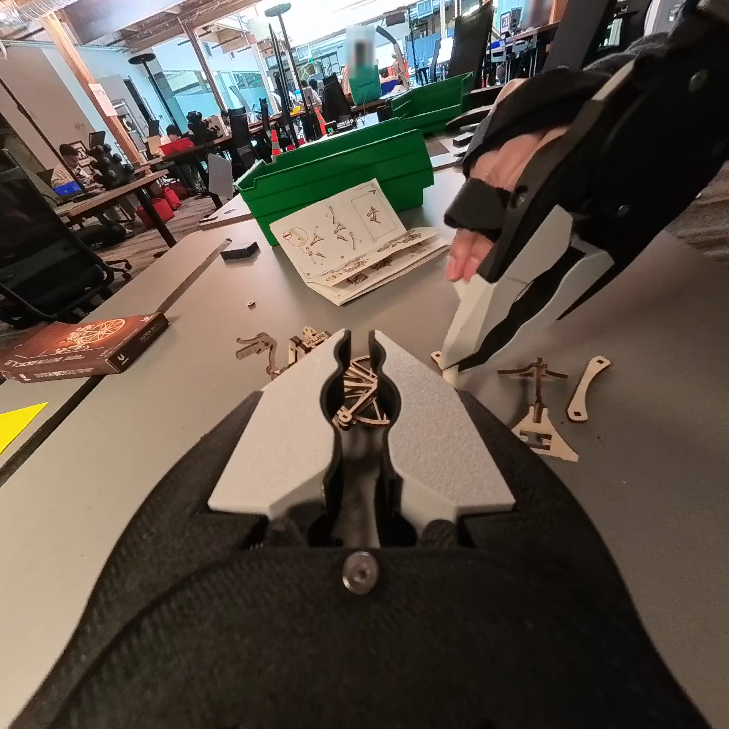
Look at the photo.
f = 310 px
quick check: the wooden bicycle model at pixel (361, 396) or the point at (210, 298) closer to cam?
The wooden bicycle model at pixel (361, 396) is closest.

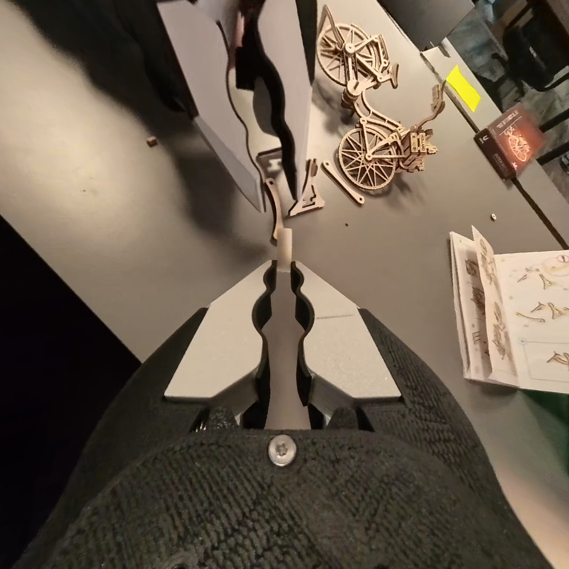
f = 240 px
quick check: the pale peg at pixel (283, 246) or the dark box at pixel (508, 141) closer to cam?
The pale peg is closest.

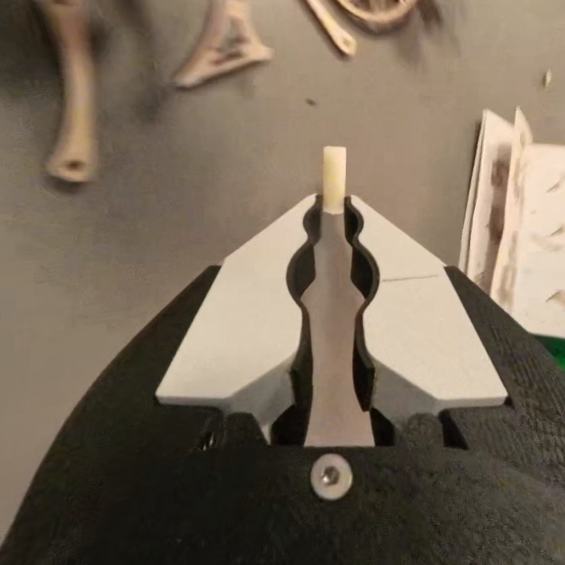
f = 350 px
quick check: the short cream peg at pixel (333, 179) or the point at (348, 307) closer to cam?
The short cream peg at pixel (333, 179) is closest.

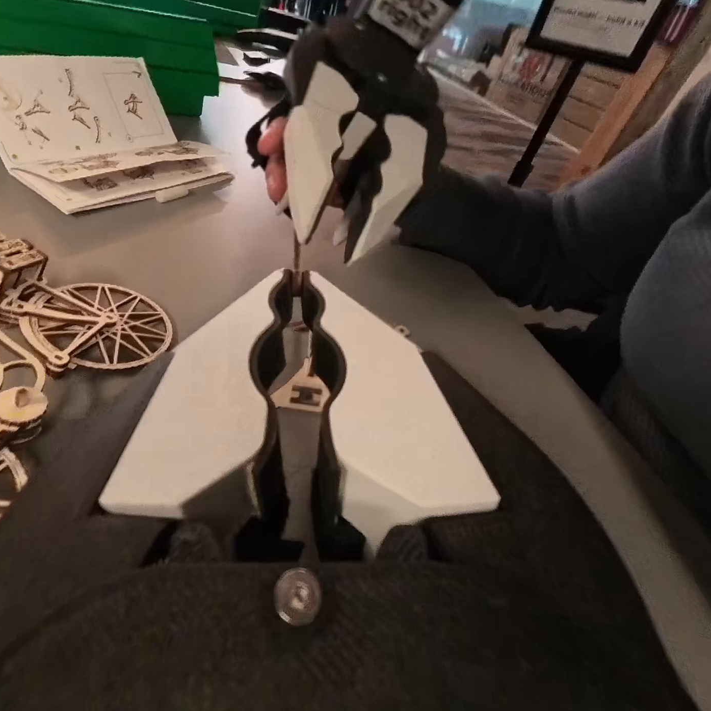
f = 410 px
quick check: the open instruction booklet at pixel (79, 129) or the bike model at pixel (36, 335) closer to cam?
The bike model is closest.

